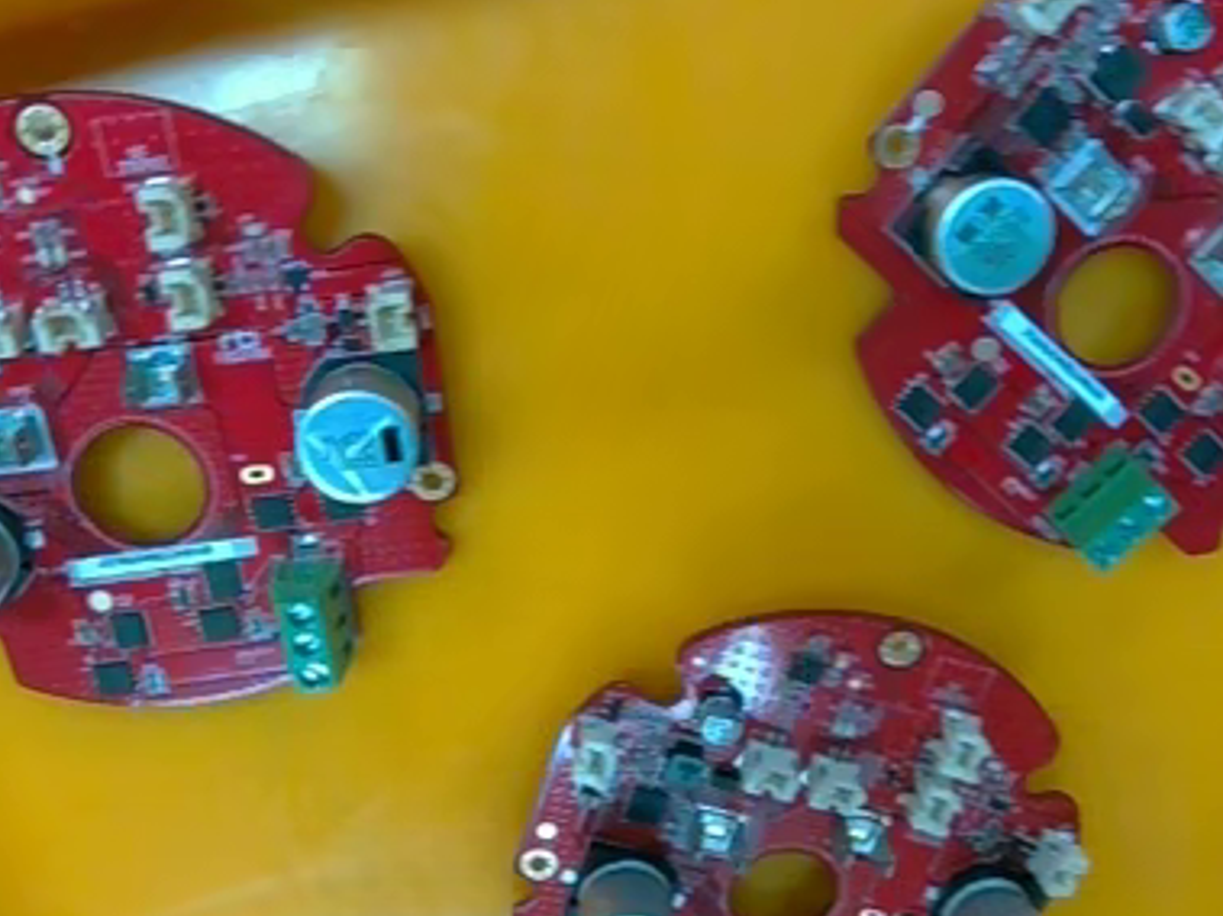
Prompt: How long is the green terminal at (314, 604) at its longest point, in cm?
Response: Approx. 1.9 centimetres

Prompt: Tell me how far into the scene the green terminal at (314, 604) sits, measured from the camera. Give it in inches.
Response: Approx. 7.2 inches

